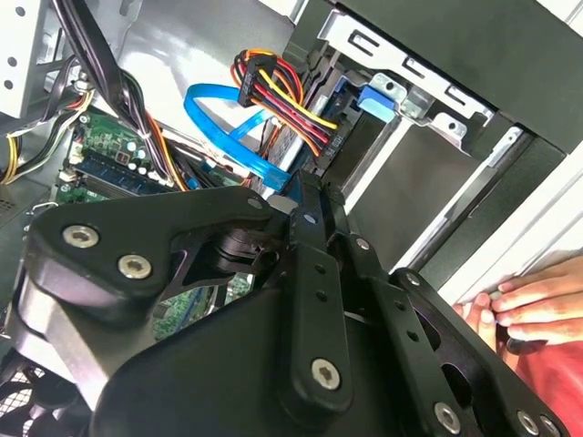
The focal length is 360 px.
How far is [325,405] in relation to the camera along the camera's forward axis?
0.06 meters

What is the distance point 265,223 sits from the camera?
0.12 m

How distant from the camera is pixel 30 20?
5.43 inches

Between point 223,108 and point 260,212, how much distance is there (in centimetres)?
23.0

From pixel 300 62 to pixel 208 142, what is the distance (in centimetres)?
14.3

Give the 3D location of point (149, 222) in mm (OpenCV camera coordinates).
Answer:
(-33, 2, 85)

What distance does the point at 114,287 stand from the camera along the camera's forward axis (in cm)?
6.6

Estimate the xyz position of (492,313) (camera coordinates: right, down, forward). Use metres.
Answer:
(0.233, 0.113, 0.412)

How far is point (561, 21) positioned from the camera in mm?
134

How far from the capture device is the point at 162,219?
8.8 centimetres

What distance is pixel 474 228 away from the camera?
0.18 metres

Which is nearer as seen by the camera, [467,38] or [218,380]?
[218,380]

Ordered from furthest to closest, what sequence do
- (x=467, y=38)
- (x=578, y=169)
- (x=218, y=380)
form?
(x=578, y=169), (x=467, y=38), (x=218, y=380)

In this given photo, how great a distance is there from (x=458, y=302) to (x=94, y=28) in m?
0.45

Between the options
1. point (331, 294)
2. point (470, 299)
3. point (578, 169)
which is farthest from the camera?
point (470, 299)

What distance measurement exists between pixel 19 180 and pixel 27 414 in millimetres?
207

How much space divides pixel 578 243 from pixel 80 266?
0.49m

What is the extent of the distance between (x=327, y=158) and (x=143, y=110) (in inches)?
5.70

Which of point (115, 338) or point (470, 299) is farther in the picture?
point (470, 299)

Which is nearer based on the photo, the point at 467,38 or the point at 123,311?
the point at 123,311

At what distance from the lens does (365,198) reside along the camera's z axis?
32.2 centimetres

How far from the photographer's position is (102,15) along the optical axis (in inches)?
8.89

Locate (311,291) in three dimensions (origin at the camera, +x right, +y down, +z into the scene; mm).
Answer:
(5, 18, 84)
